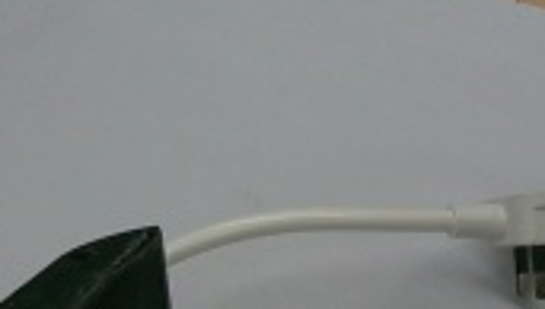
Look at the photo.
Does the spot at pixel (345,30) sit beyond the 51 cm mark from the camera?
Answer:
no
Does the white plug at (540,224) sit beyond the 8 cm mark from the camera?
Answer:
yes
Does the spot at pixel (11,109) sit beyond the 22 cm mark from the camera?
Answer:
yes
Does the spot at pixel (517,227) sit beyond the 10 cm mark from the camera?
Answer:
yes
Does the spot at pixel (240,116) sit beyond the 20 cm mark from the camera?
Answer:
yes
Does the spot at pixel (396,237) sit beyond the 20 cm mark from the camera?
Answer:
yes
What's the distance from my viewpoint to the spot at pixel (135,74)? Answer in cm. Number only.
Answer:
36
